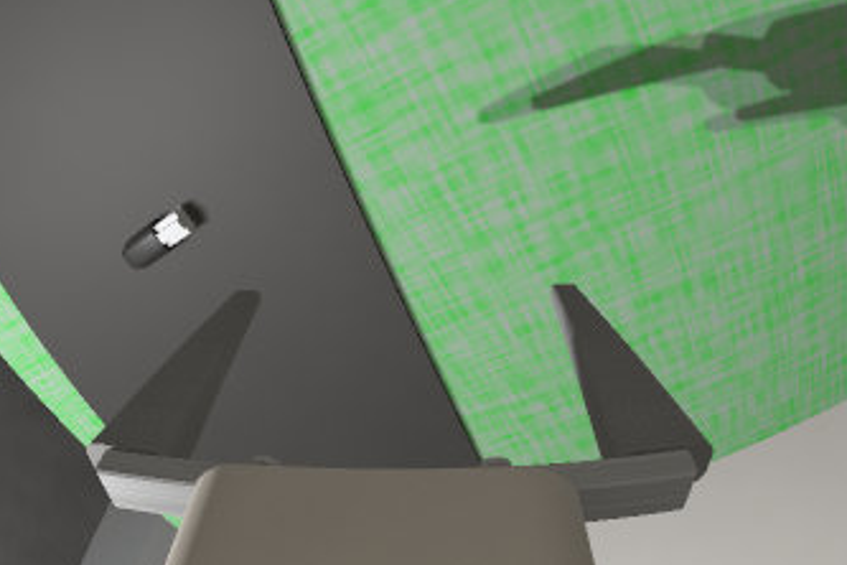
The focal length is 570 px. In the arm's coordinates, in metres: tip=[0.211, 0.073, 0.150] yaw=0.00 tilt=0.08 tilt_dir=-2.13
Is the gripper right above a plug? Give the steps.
Plug: pixel (156, 240)
Going straight down, the gripper lands at: (424, 159)
Error right in the image: about -0.119 m
Error up in the image: about -0.029 m
Image right, in the arm's axes = (cos(yaw), sin(yaw)) = (cos(0.00), sin(0.00)) = (1.000, 0.000)
Image up, in the arm's axes = (-sin(yaw), cos(yaw)) = (0.000, 1.000)
Move = error right * image right + error up * image up = -0.119 * (1.000, 0.000) + (-0.029) * (0.000, 1.000) = (-0.119, -0.029) m
New position = tip + move = (0.211, 0.073) + (-0.119, -0.029) = (0.092, 0.044) m
Length of the move = sqrt((-0.119)^2 + (-0.029)^2) = 0.122 m
Lined up (within 0.02 m)? 0.122 >= 0.02, so no
